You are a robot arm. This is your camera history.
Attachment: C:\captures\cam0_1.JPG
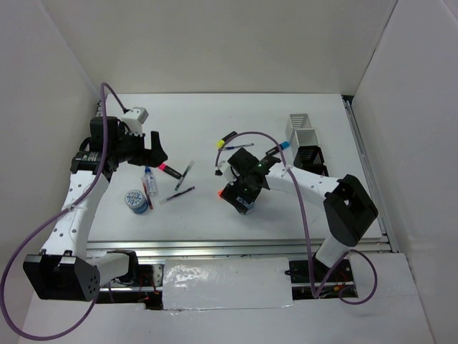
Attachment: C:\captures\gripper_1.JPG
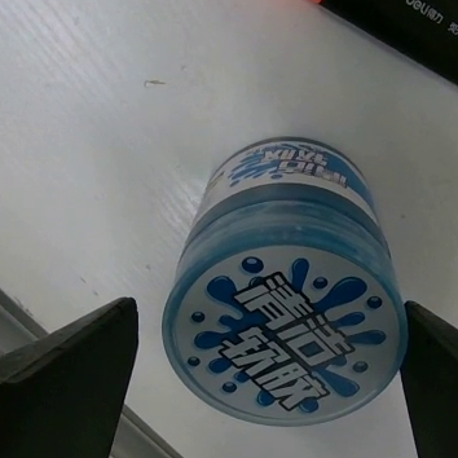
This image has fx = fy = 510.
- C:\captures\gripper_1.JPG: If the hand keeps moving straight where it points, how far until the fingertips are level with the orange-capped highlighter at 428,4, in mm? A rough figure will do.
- approx. 60mm
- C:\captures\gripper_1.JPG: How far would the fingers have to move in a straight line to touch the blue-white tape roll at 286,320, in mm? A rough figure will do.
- approx. 23mm
